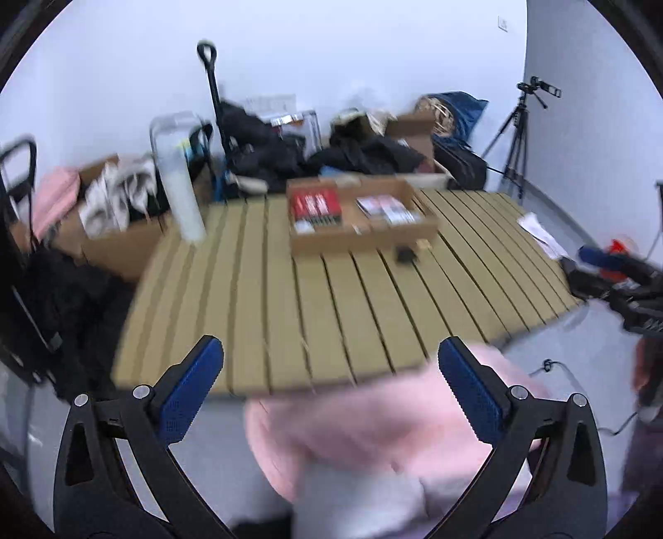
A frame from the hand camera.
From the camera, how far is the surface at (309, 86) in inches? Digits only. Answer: 36.0
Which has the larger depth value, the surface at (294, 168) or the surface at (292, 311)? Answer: surface at (294, 168)
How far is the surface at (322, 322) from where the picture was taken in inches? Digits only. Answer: 15.8
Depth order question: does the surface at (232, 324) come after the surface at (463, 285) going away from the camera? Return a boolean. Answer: False
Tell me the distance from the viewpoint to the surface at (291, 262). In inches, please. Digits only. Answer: 19.7
